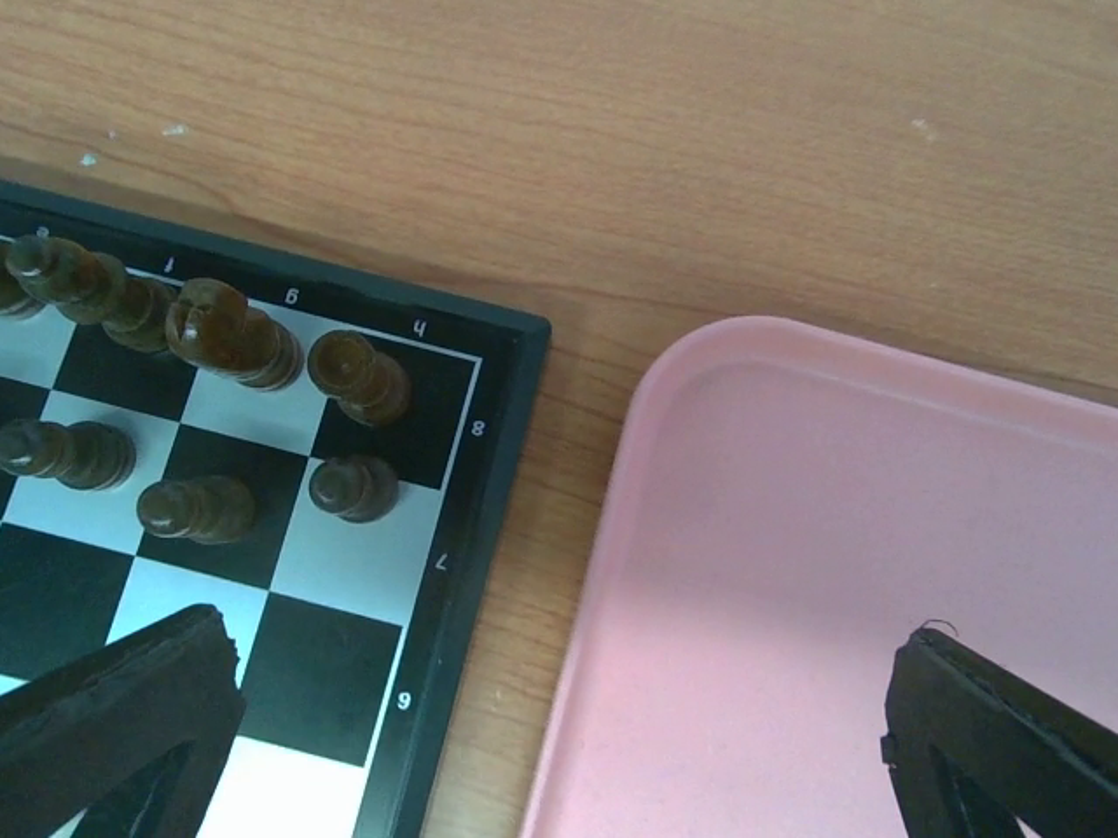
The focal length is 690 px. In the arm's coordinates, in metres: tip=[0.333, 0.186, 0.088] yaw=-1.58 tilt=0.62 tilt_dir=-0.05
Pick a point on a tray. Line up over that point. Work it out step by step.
Tray: at (825, 493)
Spot straight below the gripper: (559, 605)
Gap right in the picture ≈ 0.068 m
Gap up in the picture ≈ 0.029 m
Picture right, in the arm's axes = (cos(yaw), sin(yaw)) = (cos(-1.58), sin(-1.58)) = (-0.009, -1.000)
Picture up, in the arm's axes = (-sin(yaw), cos(yaw)) = (1.000, -0.009)
Move = gap right × picture right + gap up × picture up = 0.068 × (-0.009, -1.000) + 0.029 × (1.000, -0.009) = (0.028, -0.068) m
Goal = tip + move = (0.333, 0.186) + (0.028, -0.068) = (0.361, 0.118) m
Length of the move = √(0.028² + (-0.068)²) = 0.074 m
Lined up before the move (within 0.02 m)? 0.074 ≥ 0.02, so no
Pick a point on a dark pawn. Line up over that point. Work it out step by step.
Dark pawn: at (88, 454)
Spot straight below the gripper: (559, 605)
Gap right in the picture ≈ -0.102 m
Gap up in the picture ≈ 0.033 m
Picture right, in the arm's axes = (cos(yaw), sin(yaw)) = (cos(-1.58), sin(-1.58)) = (-0.009, -1.000)
Picture up, in the arm's axes = (-sin(yaw), cos(yaw)) = (1.000, -0.009)
Move = gap right × picture right + gap up × picture up = -0.102 × (-0.009, -1.000) + 0.033 × (1.000, -0.009) = (0.034, 0.102) m
Goal = tip + move = (0.333, 0.186) + (0.034, 0.102) = (0.367, 0.288) m
Length of the move = √(0.034² + 0.102²) = 0.108 m
Lined up before the move (within 0.02 m)? 0.108 ≥ 0.02, so no
